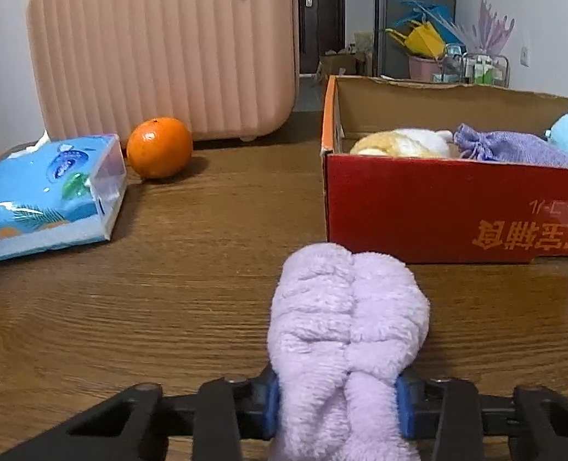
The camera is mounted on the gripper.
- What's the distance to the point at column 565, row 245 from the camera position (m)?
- 0.215 meters
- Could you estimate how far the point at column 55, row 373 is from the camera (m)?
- 0.186 meters
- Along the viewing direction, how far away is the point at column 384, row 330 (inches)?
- 5.0 inches
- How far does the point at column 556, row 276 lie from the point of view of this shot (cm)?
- 21.5 centimeters
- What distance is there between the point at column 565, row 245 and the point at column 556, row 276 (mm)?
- 21 millimeters
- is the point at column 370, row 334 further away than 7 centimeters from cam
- yes
